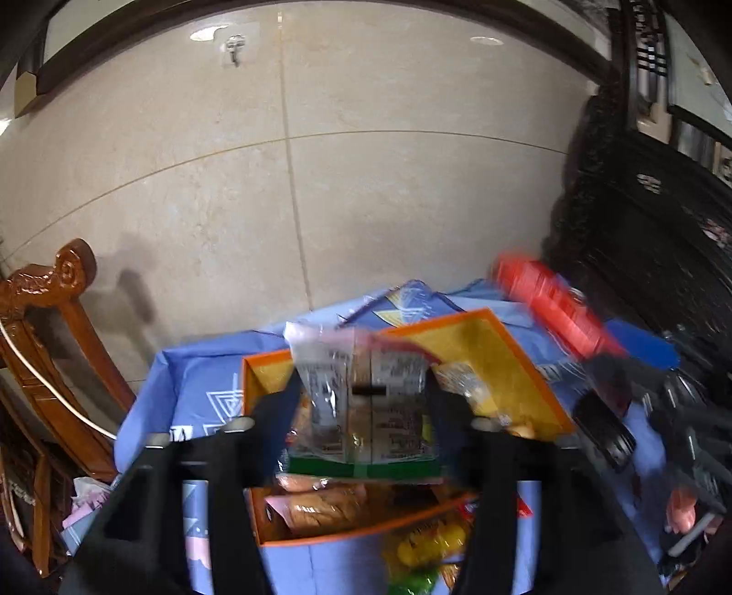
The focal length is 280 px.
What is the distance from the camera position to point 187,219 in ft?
1.055

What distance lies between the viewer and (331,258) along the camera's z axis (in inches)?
16.75

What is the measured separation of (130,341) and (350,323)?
43.8cm

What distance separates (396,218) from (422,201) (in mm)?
48

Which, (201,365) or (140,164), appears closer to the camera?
(140,164)

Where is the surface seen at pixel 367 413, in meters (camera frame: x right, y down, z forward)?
(0.002, 0.043, 0.102)

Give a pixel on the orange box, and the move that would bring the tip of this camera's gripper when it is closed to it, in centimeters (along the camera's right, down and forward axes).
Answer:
(513, 362), offset (19.7, 4.4, 19.4)

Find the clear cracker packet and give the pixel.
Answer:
[362, 403]

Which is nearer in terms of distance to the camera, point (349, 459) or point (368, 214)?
point (349, 459)

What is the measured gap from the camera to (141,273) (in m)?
0.342

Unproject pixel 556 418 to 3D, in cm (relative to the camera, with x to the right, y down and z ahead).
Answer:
(22.1, 13.3, 24.4)

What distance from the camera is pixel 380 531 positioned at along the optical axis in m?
0.170

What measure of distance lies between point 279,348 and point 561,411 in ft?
1.373

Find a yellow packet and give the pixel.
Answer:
[430, 545]

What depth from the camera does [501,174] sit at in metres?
0.398

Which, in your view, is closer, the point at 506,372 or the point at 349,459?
the point at 349,459

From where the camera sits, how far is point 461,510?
0.248 meters

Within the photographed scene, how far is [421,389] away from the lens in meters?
0.107

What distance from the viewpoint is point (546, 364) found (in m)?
0.409

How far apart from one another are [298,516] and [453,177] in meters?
0.479
